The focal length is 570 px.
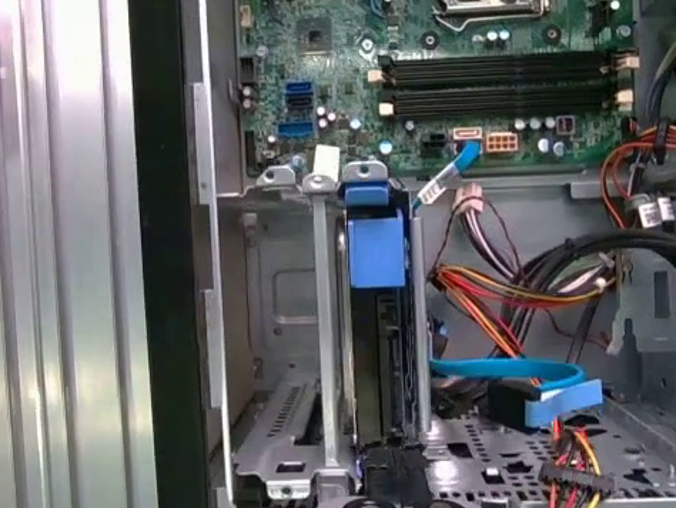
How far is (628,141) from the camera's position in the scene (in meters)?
0.340

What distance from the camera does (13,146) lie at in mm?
383

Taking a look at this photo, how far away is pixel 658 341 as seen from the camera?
0.304 meters

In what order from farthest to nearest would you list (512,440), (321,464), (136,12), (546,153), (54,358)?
(54,358) → (546,153) → (512,440) → (321,464) → (136,12)

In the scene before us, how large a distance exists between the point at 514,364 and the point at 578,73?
0.625 feet

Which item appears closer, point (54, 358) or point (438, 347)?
point (438, 347)

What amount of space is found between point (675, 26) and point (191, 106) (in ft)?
1.023

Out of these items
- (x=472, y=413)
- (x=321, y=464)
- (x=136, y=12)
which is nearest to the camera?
(x=136, y=12)

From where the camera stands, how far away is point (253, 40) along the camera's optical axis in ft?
1.157

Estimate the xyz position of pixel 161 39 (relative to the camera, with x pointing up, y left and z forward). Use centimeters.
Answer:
(7.6, 6.2, 20.0)

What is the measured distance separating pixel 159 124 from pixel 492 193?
225 mm

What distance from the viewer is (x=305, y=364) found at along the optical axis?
0.372 metres

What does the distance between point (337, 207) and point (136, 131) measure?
7.9cm

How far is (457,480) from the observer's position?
231mm

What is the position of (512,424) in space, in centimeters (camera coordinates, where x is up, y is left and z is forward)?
(-5.2, -5.3, 16.9)

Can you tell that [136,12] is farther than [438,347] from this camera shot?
No

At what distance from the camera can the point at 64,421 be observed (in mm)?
388

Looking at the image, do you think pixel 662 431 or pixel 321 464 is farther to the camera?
pixel 662 431

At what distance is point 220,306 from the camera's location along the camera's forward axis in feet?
0.688

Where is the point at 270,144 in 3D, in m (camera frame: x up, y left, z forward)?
(0.068, 0.042, 0.354)

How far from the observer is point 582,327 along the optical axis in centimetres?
34.7

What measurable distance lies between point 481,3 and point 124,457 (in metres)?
0.377

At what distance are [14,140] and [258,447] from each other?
279 mm
